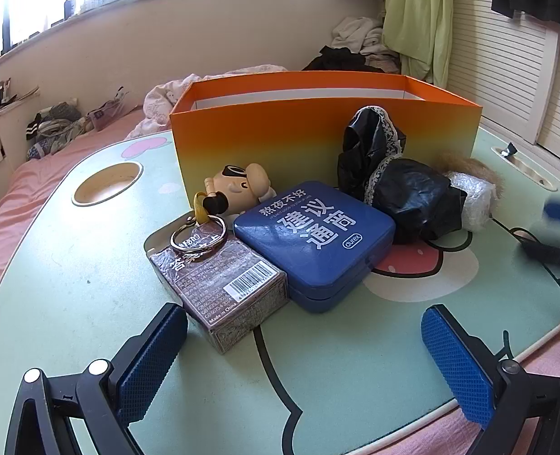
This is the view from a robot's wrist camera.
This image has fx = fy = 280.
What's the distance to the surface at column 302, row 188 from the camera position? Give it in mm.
152
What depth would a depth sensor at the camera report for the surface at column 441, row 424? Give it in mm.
68
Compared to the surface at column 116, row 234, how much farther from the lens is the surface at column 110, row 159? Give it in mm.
106
